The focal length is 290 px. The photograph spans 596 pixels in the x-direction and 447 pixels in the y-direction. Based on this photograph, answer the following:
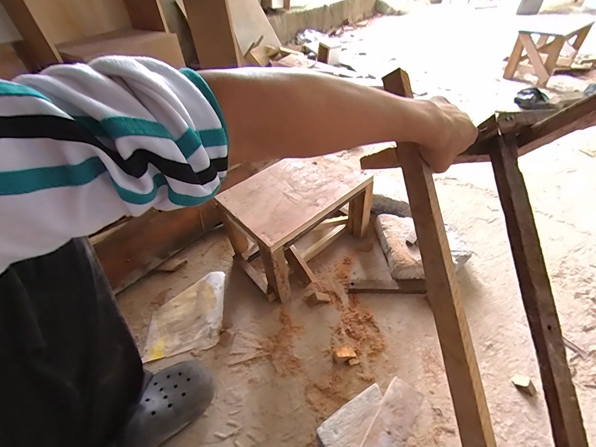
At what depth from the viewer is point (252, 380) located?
23.71 inches

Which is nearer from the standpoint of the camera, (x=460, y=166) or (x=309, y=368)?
(x=309, y=368)

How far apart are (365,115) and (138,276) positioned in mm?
746

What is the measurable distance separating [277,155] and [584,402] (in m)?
0.73

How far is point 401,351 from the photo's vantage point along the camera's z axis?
62.8 cm

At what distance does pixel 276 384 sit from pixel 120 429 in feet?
0.90

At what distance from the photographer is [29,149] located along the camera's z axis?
0.14 metres

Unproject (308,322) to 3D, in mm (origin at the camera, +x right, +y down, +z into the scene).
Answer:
(25, 235, 688)

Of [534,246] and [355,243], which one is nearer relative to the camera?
[534,246]

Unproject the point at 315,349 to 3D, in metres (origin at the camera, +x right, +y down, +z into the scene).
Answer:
(0.038, 0.278, 0.641)

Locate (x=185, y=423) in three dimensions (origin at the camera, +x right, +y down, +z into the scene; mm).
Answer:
(-200, 356, 519)

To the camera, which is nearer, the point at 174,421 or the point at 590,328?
the point at 174,421

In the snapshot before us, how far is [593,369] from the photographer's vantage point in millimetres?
575

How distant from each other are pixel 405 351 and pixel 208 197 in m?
0.59

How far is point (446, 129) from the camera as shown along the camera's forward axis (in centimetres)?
32.7

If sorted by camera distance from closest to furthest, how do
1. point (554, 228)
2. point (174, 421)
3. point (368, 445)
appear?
point (368, 445)
point (174, 421)
point (554, 228)

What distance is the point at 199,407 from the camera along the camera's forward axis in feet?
1.73

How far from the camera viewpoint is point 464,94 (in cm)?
174.7

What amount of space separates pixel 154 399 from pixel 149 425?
1.52 inches

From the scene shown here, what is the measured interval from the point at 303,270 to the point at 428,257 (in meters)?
0.41

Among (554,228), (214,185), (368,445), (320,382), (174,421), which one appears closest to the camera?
(214,185)

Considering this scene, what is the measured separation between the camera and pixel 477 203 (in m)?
0.94

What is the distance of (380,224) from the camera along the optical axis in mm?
809
